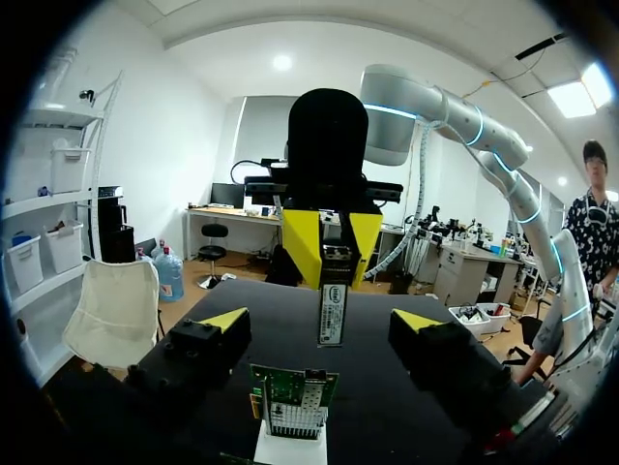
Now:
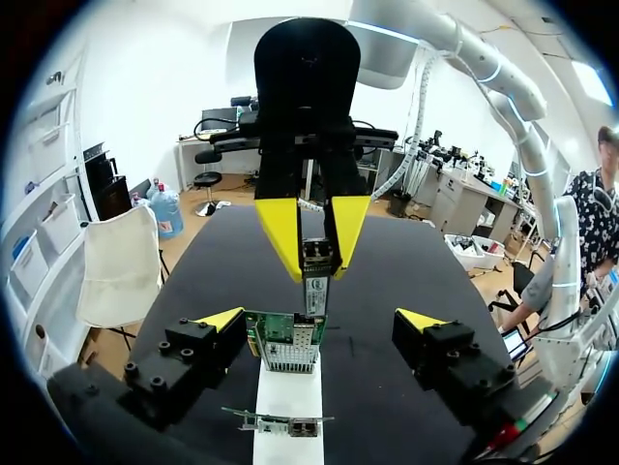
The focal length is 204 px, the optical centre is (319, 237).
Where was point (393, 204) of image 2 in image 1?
[395, 286]
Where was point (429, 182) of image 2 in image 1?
[430, 259]
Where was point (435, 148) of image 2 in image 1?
[434, 224]
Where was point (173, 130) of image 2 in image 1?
[184, 195]
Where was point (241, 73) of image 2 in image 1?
[251, 146]
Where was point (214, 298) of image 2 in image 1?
hidden
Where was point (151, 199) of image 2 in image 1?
[155, 258]
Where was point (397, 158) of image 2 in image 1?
[398, 238]
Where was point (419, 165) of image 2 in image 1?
[419, 243]
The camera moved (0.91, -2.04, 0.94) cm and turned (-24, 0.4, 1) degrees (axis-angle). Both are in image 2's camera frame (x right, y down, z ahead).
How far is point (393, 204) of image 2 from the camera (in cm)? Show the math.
Match in image 1: (395, 286)
Lens distortion: small
Without the rotation = (395, 286) rotated by (24, -0.4, -1) degrees = (393, 198)
Shift in y = 198 - 204 = -6 px, too small to triangulate
Estimated depth ~ 227.9 cm
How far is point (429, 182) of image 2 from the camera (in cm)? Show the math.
Match in image 1: (430, 259)
Lens distortion: too large to triangulate
Estimated depth ~ 208.2 cm
